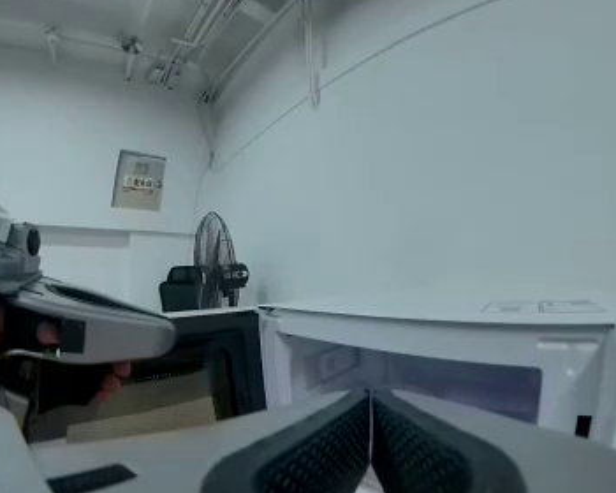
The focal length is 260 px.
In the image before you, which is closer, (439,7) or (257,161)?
(439,7)

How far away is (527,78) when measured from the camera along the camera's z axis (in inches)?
22.95

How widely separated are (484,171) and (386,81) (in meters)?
0.633

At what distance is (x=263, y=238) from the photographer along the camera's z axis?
5.523 feet

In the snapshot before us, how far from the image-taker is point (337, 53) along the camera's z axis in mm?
1296

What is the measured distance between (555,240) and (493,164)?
0.306m

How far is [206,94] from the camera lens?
2.456 metres

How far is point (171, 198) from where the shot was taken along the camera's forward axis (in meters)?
2.368

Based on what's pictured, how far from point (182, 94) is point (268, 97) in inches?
47.56

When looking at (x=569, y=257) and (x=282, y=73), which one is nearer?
(x=569, y=257)

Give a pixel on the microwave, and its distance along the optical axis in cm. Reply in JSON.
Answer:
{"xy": [518, 342], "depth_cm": 12.6}

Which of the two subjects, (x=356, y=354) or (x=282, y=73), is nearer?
(x=356, y=354)

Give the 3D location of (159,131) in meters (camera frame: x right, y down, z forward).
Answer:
(-1.395, -1.032, 2.309)

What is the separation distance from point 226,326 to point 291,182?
4.191ft

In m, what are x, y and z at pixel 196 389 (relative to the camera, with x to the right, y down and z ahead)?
(-0.131, 0.157, 0.279)

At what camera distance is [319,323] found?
0.258 m

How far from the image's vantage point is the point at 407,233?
3.025ft

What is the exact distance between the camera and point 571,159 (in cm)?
49.5
